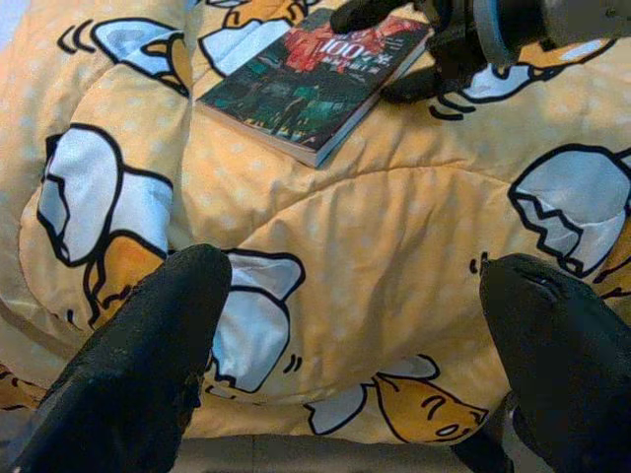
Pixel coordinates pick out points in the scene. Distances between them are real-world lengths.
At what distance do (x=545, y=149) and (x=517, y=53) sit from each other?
11.9 cm

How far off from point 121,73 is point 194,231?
0.519 feet

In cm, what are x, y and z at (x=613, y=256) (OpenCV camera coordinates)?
(27.4, 2.0, 37.0)

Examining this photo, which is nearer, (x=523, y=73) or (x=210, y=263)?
(x=210, y=263)

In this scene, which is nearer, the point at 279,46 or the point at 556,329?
the point at 556,329

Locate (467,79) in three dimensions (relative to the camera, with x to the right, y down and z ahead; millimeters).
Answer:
(115, -121, 307)

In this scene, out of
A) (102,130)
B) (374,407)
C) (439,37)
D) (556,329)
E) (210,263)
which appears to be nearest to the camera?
(556,329)

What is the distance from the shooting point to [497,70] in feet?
1.218

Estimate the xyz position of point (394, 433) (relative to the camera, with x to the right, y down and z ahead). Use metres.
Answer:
(0.106, 0.278, 0.557)

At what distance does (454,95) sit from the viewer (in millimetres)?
359

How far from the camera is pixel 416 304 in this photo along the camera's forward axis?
376 mm

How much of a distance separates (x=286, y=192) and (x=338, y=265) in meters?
0.077

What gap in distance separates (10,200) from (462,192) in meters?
0.382

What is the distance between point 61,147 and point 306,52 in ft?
0.800

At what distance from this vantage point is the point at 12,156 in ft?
1.099

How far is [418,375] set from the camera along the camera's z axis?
1.689 feet

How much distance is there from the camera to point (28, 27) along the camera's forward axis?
0.410 m

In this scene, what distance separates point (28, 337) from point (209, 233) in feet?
0.743

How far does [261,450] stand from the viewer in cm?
72.7

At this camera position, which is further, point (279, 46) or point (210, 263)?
point (279, 46)

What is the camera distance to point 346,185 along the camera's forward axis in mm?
333

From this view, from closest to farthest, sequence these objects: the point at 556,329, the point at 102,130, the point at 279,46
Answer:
the point at 556,329
the point at 102,130
the point at 279,46

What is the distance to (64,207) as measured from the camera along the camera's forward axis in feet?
1.091
